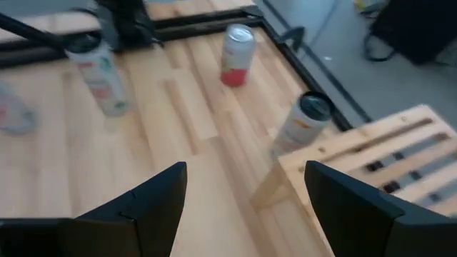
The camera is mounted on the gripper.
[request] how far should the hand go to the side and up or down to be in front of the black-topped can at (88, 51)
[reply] left: 21.7 centimetres and up: 4.7 centimetres
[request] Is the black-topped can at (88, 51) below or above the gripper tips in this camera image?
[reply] above
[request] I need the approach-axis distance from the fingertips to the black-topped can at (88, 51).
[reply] 26.3 centimetres
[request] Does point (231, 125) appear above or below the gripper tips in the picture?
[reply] above
